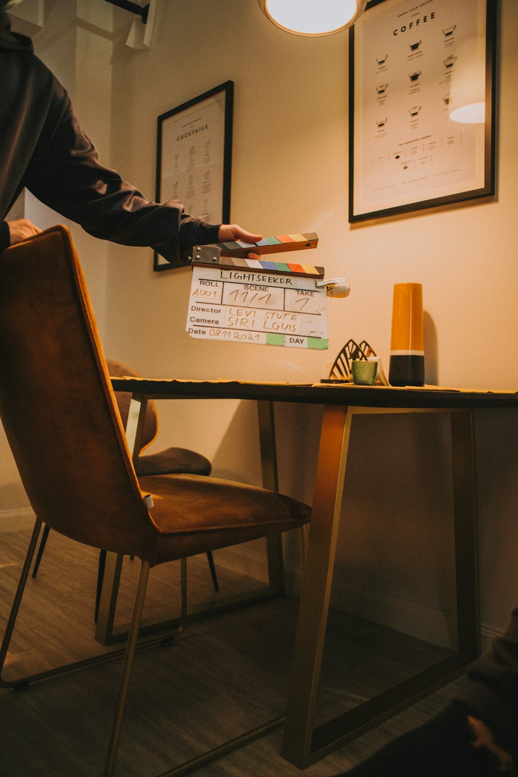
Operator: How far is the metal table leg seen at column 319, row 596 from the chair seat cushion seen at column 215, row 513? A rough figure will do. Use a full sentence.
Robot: The direct distance between the metal table leg seen at column 319, row 596 and the chair seat cushion seen at column 215, row 513 works out to 0.3 m.
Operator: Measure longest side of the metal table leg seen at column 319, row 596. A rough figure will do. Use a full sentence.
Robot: The length of the metal table leg seen at column 319, row 596 is about 0.7 m.
